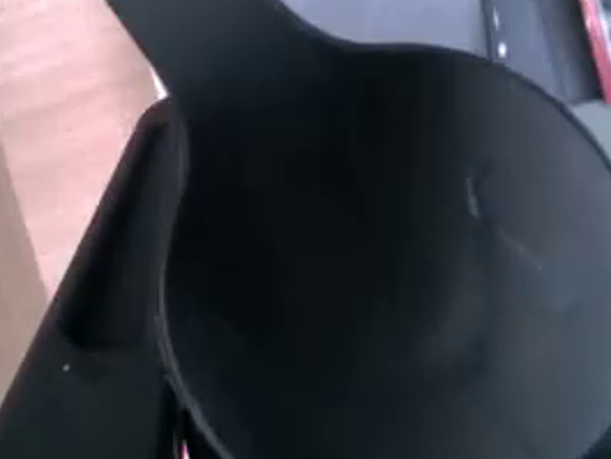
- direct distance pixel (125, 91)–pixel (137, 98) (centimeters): 1.1
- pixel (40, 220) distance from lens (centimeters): 64.0
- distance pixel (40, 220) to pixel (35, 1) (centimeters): 18.6
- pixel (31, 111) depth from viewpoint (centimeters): 62.2
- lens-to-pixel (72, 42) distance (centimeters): 59.9
